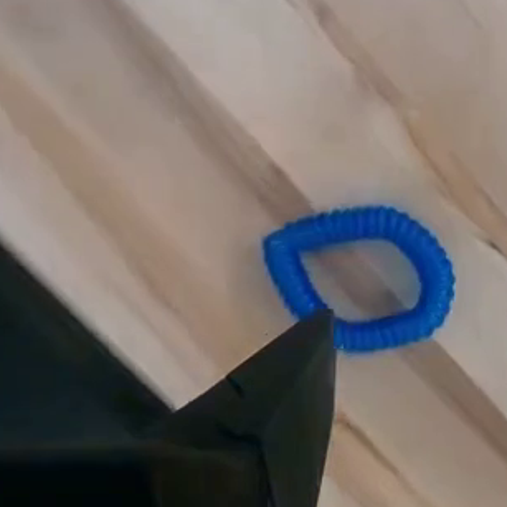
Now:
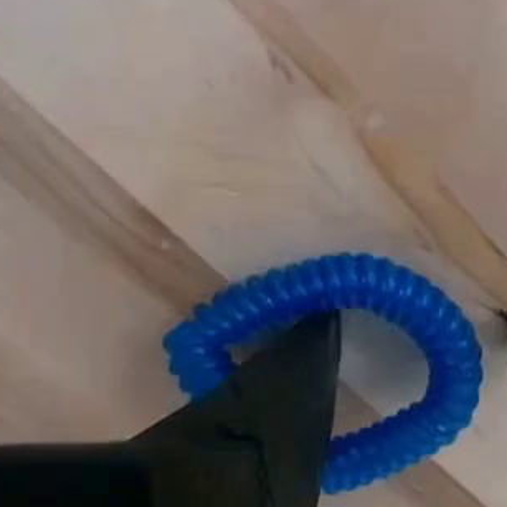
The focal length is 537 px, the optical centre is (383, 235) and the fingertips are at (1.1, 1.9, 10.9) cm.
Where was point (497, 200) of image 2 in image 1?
[490, 168]
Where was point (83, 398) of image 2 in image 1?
[210, 274]
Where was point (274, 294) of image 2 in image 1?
[334, 224]
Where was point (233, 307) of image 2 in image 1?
[308, 229]
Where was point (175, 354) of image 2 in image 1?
[268, 252]
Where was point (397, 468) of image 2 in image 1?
[403, 342]
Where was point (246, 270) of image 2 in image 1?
[327, 199]
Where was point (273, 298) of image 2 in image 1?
[333, 226]
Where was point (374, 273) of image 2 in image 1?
[395, 221]
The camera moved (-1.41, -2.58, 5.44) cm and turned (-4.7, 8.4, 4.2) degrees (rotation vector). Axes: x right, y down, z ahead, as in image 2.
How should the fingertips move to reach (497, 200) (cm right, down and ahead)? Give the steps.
Same point in image 1: (490, 168)
Lens distortion: small
Without the rotation = (490, 168) rotated by (4.7, -8.4, -4.2) degrees = (404, 119)
Parallax in x = 404 - 497 = -93 px
Pixels from centre = 404 - 383 = 21 px
Depth = (focal length * move right - pixels from centre * move ahead) / parallax = (537 * (-1.41) - 21 * 5.44) / (-93) = (-757.17 - 114.24) / (-93) = -871.41 / (-93) = 9.4 cm
Right of the camera = (x - centre x) * depth / focal length = (497 - 383) * 9.4 / 537 = 2.0 cm
Down from the camera = (y - centre y) * depth / focal length = (200 - 235) * 9.4 / 537 = -0.6 cm
Offset = (right, down, depth) - fingertips = (2.0, -0.6, 9.4) - (1.1, 1.9, 10.9) = (0.9, -2.5, -1.5) cm
Would the fingertips close on that exact spot? no
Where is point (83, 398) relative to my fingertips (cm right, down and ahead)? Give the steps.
Same point in image 1: (210, 274)
Lens distortion: small
Without the rotation = (210, 274) rotated by (4.7, -8.4, -4.2) degrees = (121, 247)
Parallax in y = 247 - 398 = -151 px
Pixels from centre = 247 - 235 = 12 px
Depth = (focal length * move down - pixels from centre * move ahead) / parallax = (537 * (-2.58) - 12 * 5.44) / (-151) = (-1385.46 - 65.28) / (-151) = -1450.74 / (-151) = 9.6 cm
Right of the camera = (x - centre x) * depth / focal length = (83 - 383) * 9.6 / 537 = -5.4 cm
Down from the camera = (y - centre y) * depth / focal length = (398 - 235) * 9.6 / 537 = 2.9 cm
Offset = (right, down, depth) - fingertips = (-5.4, 2.9, 9.6) - (1.1, 1.9, 10.9) = (-6.5, 1.0, -1.3) cm
Would the fingertips close on that exact spot? no
